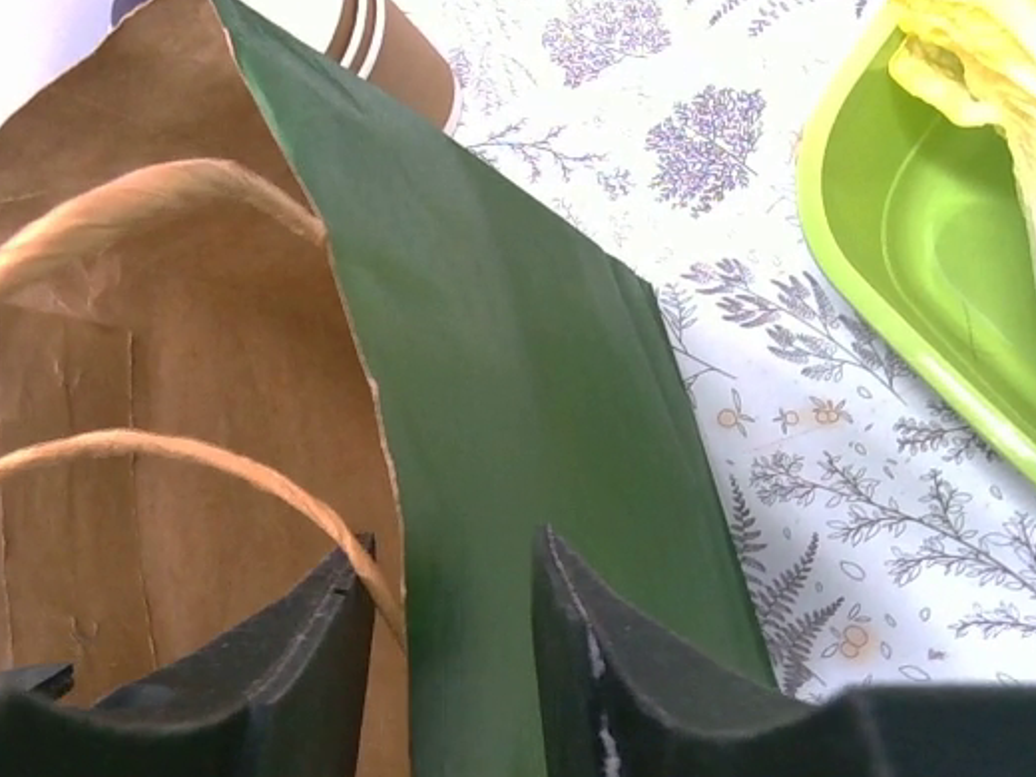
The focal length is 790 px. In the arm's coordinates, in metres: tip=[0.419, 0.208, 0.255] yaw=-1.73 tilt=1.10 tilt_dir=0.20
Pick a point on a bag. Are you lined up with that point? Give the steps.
Bag: pixel (457, 375)
Going straight down, the gripper lands at: (453, 549)
Offset right in the picture ~ -0.013 m
Offset up in the picture ~ 0.039 m
Picture right, in the arm's axes = (cos(yaw), sin(yaw)) = (cos(-1.73), sin(-1.73)) = (-0.159, -0.987)
Picture up, in the arm's axes = (-sin(yaw), cos(yaw)) = (0.987, -0.159)
Move = offset right * picture right + offset up * picture up = -0.013 * (-0.159, -0.987) + 0.039 * (0.987, -0.159) = (0.041, 0.007) m
New position = tip + move = (0.419, 0.208) + (0.041, 0.007) = (0.460, 0.215) m
Distance to move = sqrt(0.041**2 + 0.007**2) = 0.042 m
Lined up (within 0.02 m)? 0.042 >= 0.02, so no
